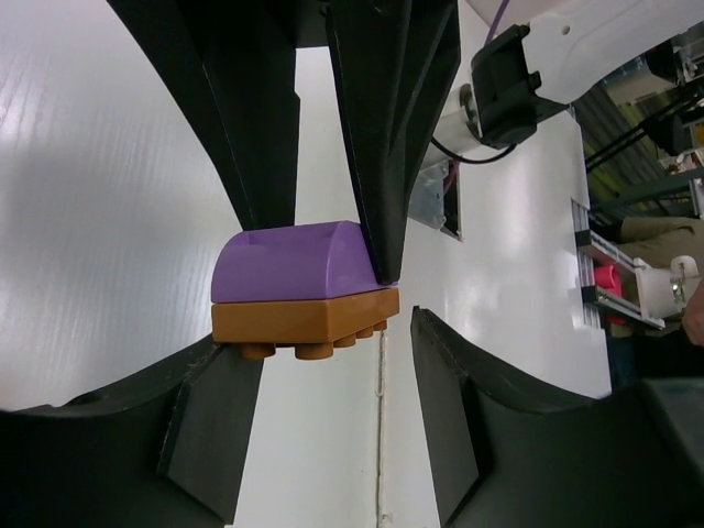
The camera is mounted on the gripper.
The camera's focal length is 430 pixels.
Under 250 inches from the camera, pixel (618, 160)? yes
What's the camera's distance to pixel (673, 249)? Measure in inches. 70.5 inches
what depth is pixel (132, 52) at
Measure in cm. 29.0 centimetres
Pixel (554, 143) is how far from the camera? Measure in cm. 83.0 centimetres
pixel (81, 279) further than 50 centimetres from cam no
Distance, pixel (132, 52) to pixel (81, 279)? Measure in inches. 6.3 inches
